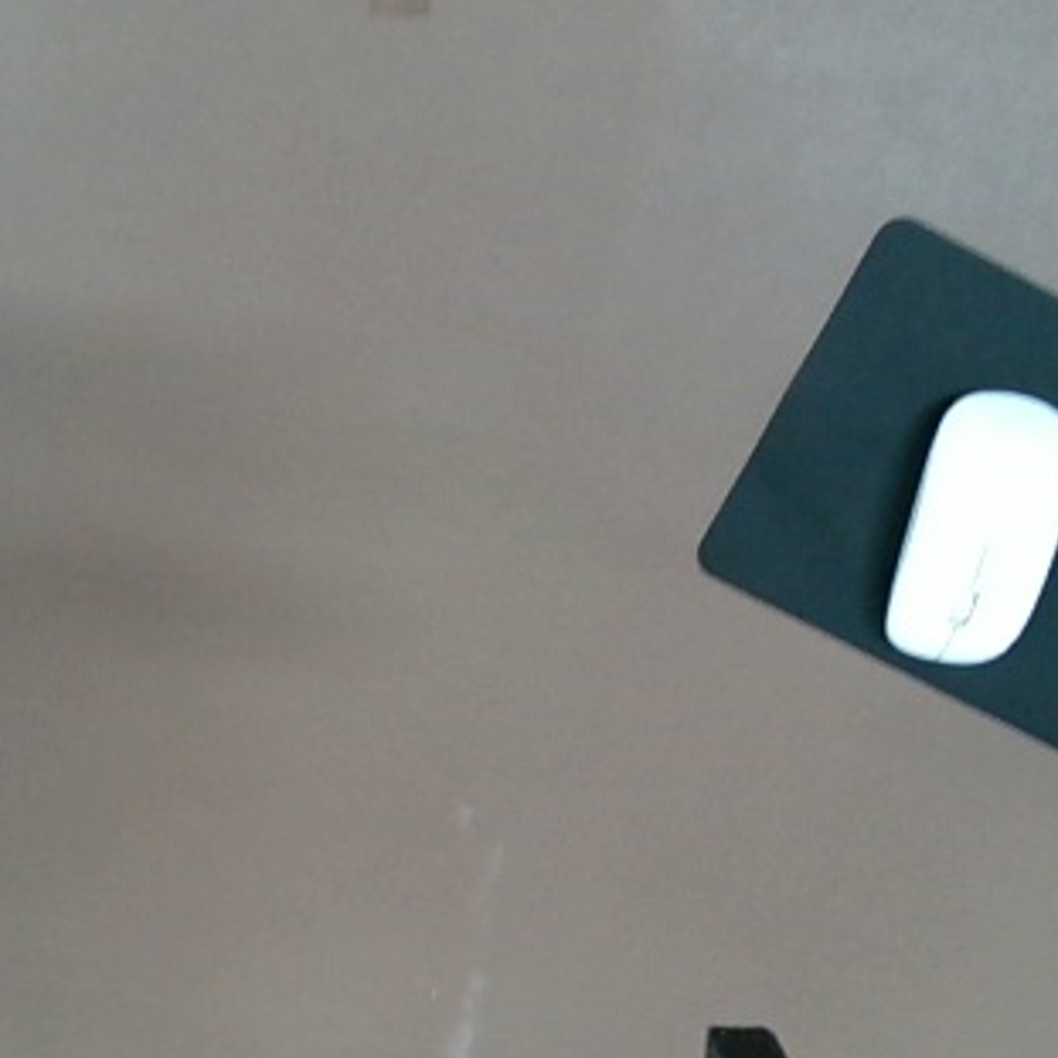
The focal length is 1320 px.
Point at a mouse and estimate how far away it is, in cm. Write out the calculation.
Location: (988, 518)
Edge pixels: (949, 660), (1021, 394)
Size in the image = sqrt((1021 - 949)**2 + (660 - 394)**2) = 276 px
Physical size ~ 11.1 cm
Distance = focal length * physical size / size in the image = 1320 * 11.1 / 276 = 53.1 cm
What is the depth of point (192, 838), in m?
0.607
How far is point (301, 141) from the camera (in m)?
0.521
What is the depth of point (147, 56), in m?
0.516
